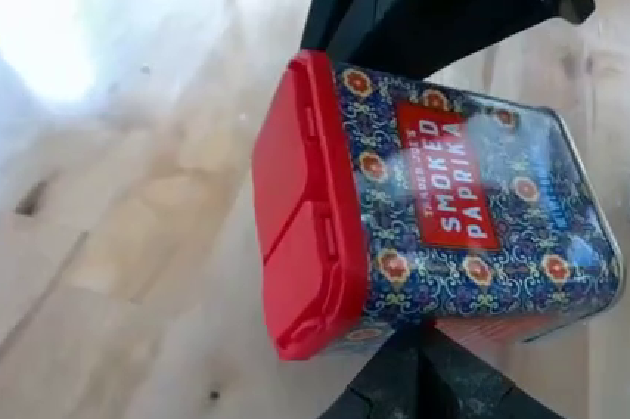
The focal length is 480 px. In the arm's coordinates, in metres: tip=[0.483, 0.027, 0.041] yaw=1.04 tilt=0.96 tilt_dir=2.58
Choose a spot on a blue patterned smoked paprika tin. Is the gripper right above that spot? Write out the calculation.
Blue patterned smoked paprika tin: at (481, 216)
Spot straight below the gripper: (409, 346)
Gap right in the image ≈ 0.016 m
Gap up in the image ≈ 0.024 m
Image right, in the arm's axes = (cos(yaw), sin(yaw)) = (cos(1.04), sin(1.04)) = (0.506, 0.862)
Image up, in the arm's axes = (-sin(yaw), cos(yaw)) = (-0.862, 0.506)
Move = gap right * image right + gap up * image up = 0.016 * (0.506, 0.862) + 0.024 * (-0.862, 0.506) = (-0.013, 0.026) m
Goal = tip + move = (0.483, 0.027) + (-0.013, 0.026) = (0.470, 0.053) m
Distance to move = sqrt((-0.013)^2 + 0.026^2) = 0.029 m
Lined up (within 0.02 m)? 0.029 >= 0.02, so no
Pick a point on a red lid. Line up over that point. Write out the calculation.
Red lid: at (310, 216)
Spot straight below the gripper: (409, 346)
Gap right in the image ≈ -0.023 m
Gap up in the image ≈ 0.020 m
Image right, in the arm's axes = (cos(yaw), sin(yaw)) = (cos(1.04), sin(1.04)) = (0.506, 0.862)
Image up, in the arm's axes = (-sin(yaw), cos(yaw)) = (-0.862, 0.506)
Move = gap right * image right + gap up * image up = -0.023 * (0.506, 0.862) + 0.020 * (-0.862, 0.506) = (-0.029, -0.010) m
Goal = tip + move = (0.483, 0.027) + (-0.029, -0.010) = (0.454, 0.017) m
Distance to move = sqrt((-0.029)^2 + (-0.010)^2) = 0.031 m
Already lined up (within 0.02 m)? 0.031 >= 0.02, so no
